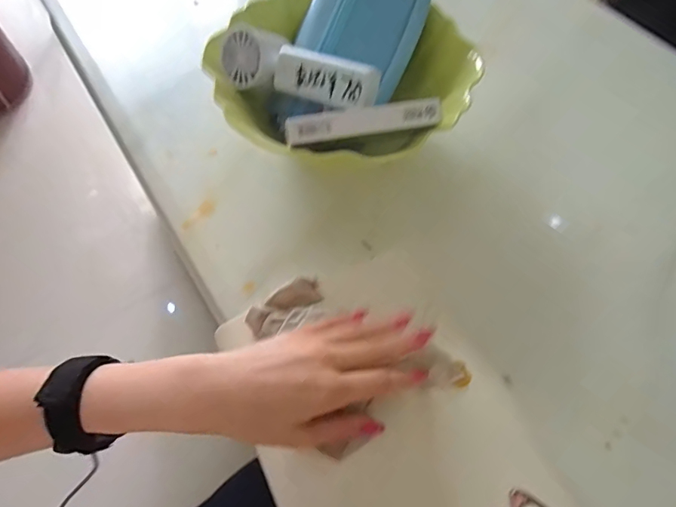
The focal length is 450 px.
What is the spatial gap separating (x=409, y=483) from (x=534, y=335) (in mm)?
213

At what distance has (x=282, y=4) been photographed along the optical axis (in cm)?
47.6

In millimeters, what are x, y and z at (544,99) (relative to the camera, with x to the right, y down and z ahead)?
(255, -190, 554)

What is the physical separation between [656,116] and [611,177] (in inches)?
5.02

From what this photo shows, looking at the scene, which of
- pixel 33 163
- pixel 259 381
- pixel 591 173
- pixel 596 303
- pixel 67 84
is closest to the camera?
pixel 259 381

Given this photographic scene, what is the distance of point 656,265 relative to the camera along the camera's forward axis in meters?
0.43

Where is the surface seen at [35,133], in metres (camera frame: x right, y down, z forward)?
(-0.886, -0.350, 1.309)

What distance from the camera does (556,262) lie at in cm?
46.5

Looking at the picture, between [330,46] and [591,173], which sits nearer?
[330,46]

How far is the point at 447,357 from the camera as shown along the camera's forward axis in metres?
0.36

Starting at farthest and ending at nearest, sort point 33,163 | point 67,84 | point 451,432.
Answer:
point 33,163 > point 67,84 > point 451,432

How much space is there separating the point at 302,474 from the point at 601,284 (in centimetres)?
33.3

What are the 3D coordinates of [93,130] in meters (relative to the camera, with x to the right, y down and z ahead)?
(-0.744, -0.375, 1.361)

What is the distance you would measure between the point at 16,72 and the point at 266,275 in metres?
1.26

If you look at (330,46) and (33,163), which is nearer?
(330,46)

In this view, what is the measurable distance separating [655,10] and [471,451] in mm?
1619

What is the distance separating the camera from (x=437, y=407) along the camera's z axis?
334 mm

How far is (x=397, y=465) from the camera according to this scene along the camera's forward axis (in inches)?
12.39

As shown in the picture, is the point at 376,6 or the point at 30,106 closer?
the point at 376,6

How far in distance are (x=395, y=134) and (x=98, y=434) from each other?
1.016 feet

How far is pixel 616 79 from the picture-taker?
22.59 inches

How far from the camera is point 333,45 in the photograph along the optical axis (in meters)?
0.45

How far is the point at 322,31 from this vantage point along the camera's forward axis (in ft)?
1.49
